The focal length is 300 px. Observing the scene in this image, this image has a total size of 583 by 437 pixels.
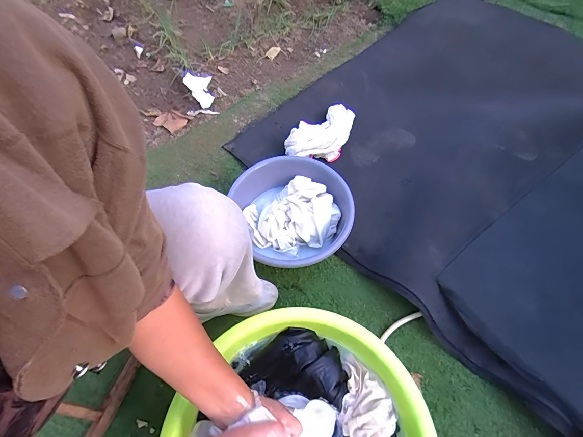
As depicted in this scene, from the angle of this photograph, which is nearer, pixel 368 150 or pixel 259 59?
pixel 368 150

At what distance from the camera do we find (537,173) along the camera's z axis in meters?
1.058

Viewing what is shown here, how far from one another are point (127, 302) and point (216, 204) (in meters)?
0.176

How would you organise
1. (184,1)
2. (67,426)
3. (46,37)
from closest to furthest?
(46,37) → (67,426) → (184,1)

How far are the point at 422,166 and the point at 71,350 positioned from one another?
115.9 centimetres

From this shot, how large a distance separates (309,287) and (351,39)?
1284 millimetres

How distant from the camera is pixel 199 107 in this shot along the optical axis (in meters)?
1.229

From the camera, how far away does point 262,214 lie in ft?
3.015

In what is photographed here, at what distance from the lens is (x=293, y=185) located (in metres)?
0.951

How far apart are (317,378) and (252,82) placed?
1.181 metres

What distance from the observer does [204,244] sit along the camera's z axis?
0.397 m

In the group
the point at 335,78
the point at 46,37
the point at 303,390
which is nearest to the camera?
the point at 46,37

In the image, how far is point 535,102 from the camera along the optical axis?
115.5 cm

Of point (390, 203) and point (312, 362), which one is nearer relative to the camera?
point (312, 362)

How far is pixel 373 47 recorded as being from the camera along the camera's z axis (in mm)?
1520

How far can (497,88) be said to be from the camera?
49.49 inches

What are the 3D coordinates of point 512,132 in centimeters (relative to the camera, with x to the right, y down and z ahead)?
(82.7, -32.2, 113.3)

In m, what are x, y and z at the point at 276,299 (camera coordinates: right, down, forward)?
(-0.041, 0.224, 0.835)

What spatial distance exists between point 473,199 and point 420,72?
0.743 m

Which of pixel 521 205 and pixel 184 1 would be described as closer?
pixel 521 205

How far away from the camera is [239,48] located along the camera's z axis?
1.404 m

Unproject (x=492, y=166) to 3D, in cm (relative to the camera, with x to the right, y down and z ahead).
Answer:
(73.9, -19.2, 111.4)

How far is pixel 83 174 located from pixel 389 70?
1.501 metres
